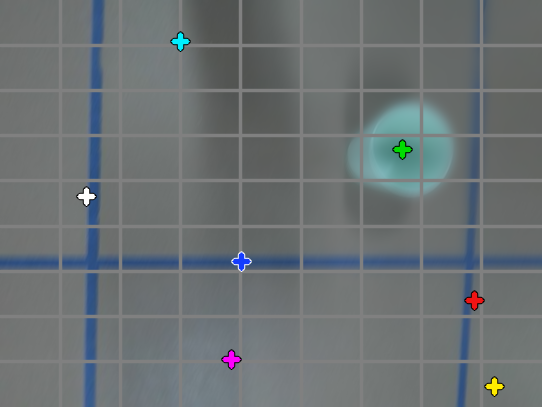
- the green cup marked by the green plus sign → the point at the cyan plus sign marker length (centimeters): 25.0
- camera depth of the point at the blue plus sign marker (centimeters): 40.0
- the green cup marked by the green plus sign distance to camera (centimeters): 41.2
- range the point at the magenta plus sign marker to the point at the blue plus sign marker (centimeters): 10.1
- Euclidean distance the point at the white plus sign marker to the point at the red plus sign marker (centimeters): 43.3
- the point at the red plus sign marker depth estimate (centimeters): 44.9
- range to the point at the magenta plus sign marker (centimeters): 40.0
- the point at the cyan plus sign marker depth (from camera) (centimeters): 38.1
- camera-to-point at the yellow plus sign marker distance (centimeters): 45.7
